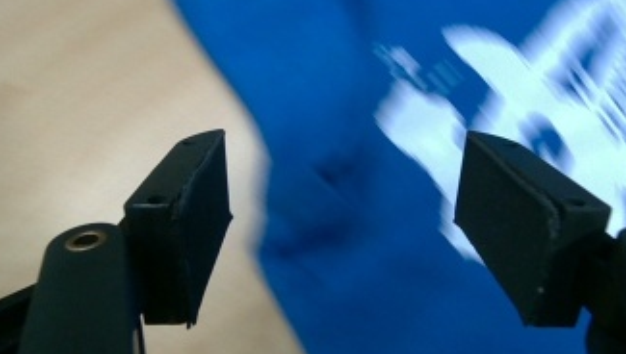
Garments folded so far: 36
Looking at this photo, what's the depth of pixel column 130, row 25? Give it in inches. Round it.
Answer: 8 in
distance from camera to pixel column 546, row 312? Give it in inches. Round it.
Answer: 3 in
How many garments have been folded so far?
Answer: So far, 36 garments have been folded.
How far away from the viewer does the shirt at column 497, row 52 sit? Give it in inches. Round it.
Answer: 7 in
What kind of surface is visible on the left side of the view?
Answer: A pale tan, wood-like surface.
From the camera, how far is pixel column 168, row 101? Give it in inches. Round it.
Answer: 8 in
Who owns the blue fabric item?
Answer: Can't tell from the photo.
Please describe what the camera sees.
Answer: A piece of blue fabric with a white printed design lies on a light tan surface. Two black gripper fingers reach in from the left and right edges. The fabric and surface look blurry, while the fingers are sharper.
